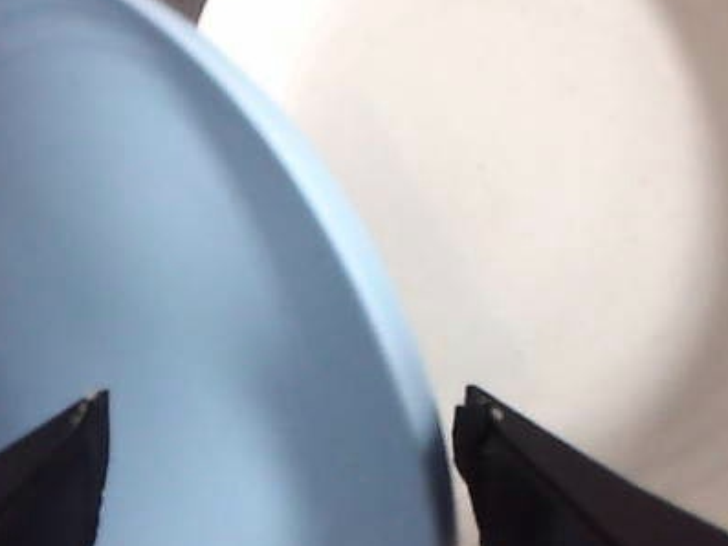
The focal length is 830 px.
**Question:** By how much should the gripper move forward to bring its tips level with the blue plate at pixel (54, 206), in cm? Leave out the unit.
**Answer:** 6.6

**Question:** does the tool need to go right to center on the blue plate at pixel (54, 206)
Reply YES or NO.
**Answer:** NO

